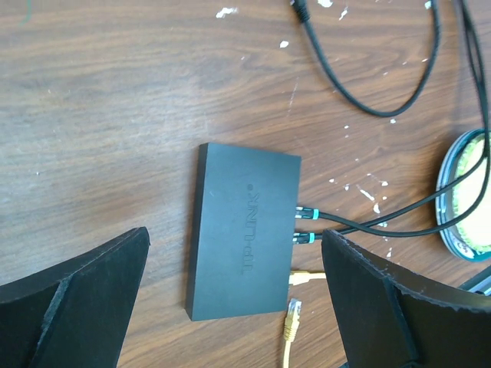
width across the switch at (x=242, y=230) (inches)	4.0
